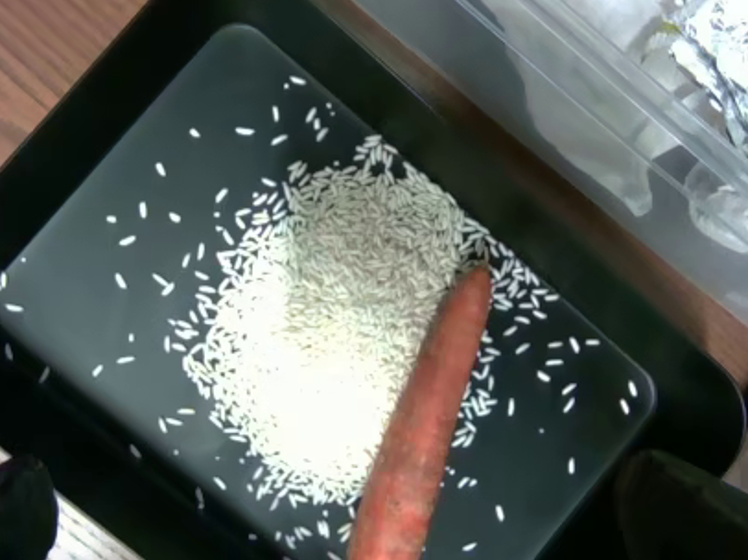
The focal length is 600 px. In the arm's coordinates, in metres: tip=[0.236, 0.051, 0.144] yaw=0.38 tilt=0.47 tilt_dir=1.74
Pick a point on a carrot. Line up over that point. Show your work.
Carrot: at (398, 500)
Going straight down, the gripper lands at: (291, 358)
Gap right in the picture ≈ 0.039 m
Gap up in the picture ≈ -0.050 m
Picture right, in the arm's axes = (cos(yaw), sin(yaw)) = (cos(0.38), sin(0.38)) = (0.929, 0.371)
Picture up, in the arm's axes = (-sin(yaw), cos(yaw)) = (-0.371, 0.929)
Move = gap right * picture right + gap up * picture up = 0.039 * (0.929, 0.371) + (-0.050) * (-0.371, 0.929) = (0.055, -0.032) m
Target = tip + move = (0.236, 0.051) + (0.055, -0.032) = (0.291, 0.019) m
Distance to move = sqrt(0.055^2 + (-0.032)^2) = 0.064 m
Lined up before moving (within 0.02 m)? 0.064 >= 0.02, so no
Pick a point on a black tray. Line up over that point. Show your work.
Black tray: at (72, 419)
Going straight down, the gripper lands at: (291, 358)
Gap right in the picture ≈ -0.087 m
Gap up in the picture ≈ -0.024 m
Picture right, in the arm's axes = (cos(yaw), sin(yaw)) = (cos(0.38), sin(0.38)) = (0.929, 0.371)
Picture up, in the arm's axes = (-sin(yaw), cos(yaw)) = (-0.371, 0.929)
Move = gap right * picture right + gap up * picture up = -0.087 * (0.929, 0.371) + (-0.024) * (-0.371, 0.929) = (-0.072, -0.055) m
Target = tip + move = (0.236, 0.051) + (-0.072, -0.055) = (0.164, -0.004) m
Distance to move = sqrt((-0.072)^2 + (-0.055)^2) = 0.091 m
Lined up before moving (within 0.02 m)? 0.091 >= 0.02, so no
